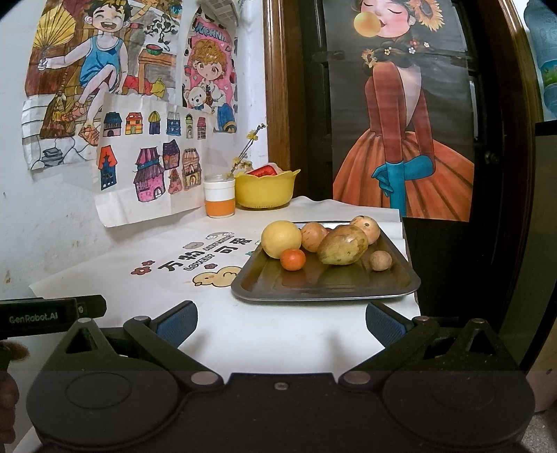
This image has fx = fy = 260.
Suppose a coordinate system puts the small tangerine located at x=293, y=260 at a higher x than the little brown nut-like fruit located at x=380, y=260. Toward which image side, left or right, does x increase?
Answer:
left
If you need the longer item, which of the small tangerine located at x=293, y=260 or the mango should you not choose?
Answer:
the small tangerine
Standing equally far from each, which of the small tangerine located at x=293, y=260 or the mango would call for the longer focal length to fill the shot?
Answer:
the small tangerine
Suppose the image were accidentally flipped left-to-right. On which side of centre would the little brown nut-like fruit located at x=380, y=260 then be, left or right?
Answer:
left
